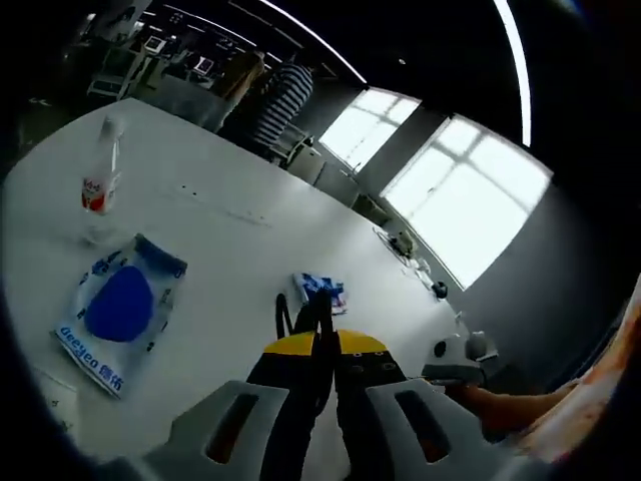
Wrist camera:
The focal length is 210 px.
<question>What's the camera depth reading for the round white table at [230, 252]? Answer in inches.</question>
<answer>14.9 inches</answer>
<question>What's the depth of the striped shirt at [275, 100] in this frame? Answer in inches.</question>
<answer>44.9 inches</answer>
<question>For this image, determine the depth of the point at [359, 142]. Answer in inches.</question>
<answer>140.0 inches</answer>
